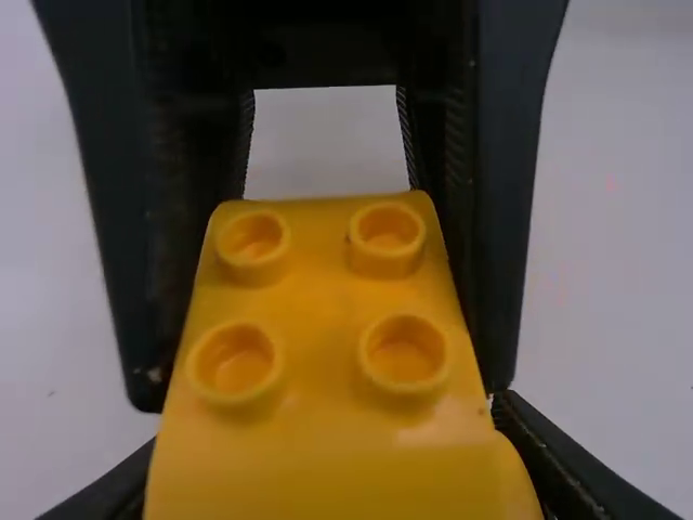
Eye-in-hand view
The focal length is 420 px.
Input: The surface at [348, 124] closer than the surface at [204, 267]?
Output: no
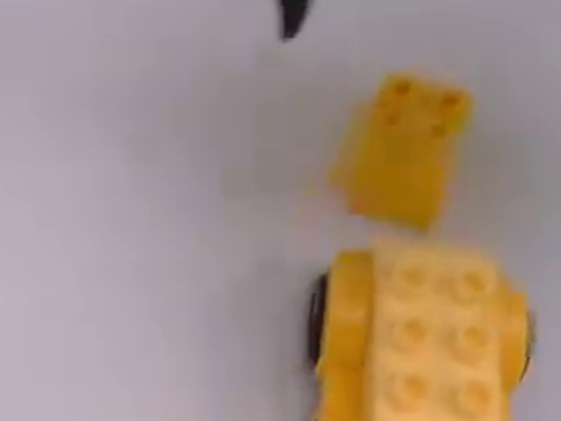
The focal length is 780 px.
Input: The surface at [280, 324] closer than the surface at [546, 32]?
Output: yes
